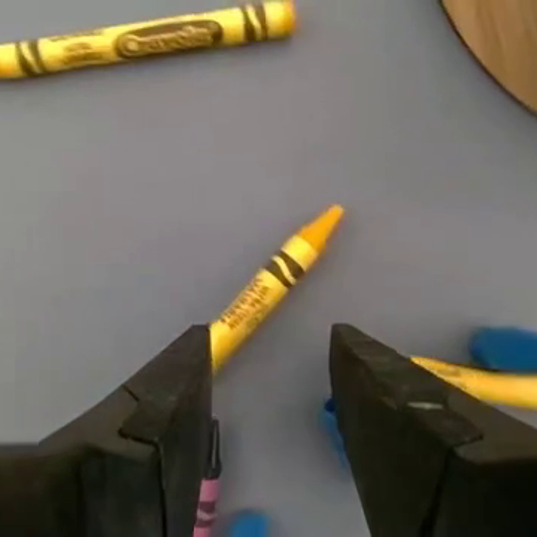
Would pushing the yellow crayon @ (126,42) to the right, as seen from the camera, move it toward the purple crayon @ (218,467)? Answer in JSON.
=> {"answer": "yes"}
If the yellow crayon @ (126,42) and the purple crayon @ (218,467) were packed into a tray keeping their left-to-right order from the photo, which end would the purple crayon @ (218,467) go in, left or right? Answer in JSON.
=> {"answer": "right"}
